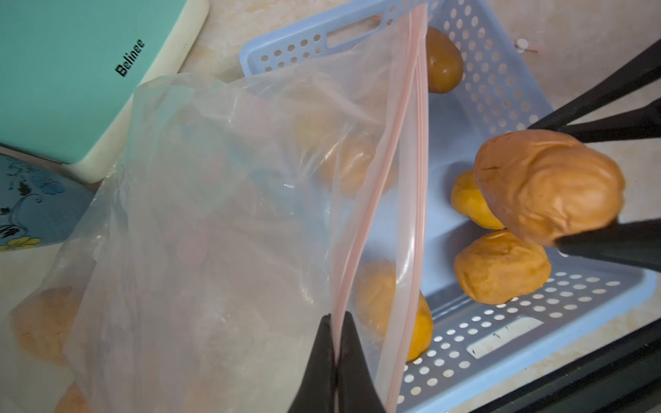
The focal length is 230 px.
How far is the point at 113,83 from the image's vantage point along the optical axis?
0.790 ft

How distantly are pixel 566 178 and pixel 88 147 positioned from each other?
39.7cm

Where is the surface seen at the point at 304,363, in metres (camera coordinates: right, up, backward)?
(-0.028, -0.148, -0.221)

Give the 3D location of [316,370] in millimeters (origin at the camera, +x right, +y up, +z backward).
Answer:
(-5, -47, -67)

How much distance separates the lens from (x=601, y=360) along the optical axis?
25.2cm

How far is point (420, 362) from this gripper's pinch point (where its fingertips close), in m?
0.166

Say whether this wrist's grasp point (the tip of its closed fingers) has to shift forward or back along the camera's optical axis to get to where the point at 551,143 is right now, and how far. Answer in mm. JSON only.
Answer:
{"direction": "forward", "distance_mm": 31}

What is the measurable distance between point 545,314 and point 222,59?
446mm

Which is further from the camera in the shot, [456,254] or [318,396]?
[456,254]

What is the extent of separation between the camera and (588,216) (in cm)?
10.5

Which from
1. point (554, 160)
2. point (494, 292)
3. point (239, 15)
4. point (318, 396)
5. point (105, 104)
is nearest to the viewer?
point (318, 396)

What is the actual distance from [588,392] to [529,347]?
16.2 cm

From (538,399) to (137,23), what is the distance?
22.25 inches

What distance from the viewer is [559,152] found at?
0.118m

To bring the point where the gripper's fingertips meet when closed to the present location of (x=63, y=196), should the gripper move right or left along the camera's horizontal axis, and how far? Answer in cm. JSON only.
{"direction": "left", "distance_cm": 26.0}

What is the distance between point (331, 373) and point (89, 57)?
0.322m

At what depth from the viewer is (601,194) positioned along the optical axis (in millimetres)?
103

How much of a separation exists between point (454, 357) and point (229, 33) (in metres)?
0.441

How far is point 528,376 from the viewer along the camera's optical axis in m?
0.249

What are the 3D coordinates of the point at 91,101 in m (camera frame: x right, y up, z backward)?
(-0.242, 0.090, -0.231)

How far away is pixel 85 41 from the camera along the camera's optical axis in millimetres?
209

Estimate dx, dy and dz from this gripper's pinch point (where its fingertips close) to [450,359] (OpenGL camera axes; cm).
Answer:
(10.0, -8.0, -10.4)

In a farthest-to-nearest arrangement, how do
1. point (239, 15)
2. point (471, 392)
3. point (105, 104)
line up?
1. point (239, 15)
2. point (105, 104)
3. point (471, 392)

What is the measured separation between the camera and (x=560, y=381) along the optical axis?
0.816ft

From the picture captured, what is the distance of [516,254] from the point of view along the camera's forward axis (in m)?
0.217

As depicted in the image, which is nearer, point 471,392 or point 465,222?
point 471,392

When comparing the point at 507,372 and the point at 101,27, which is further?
the point at 101,27
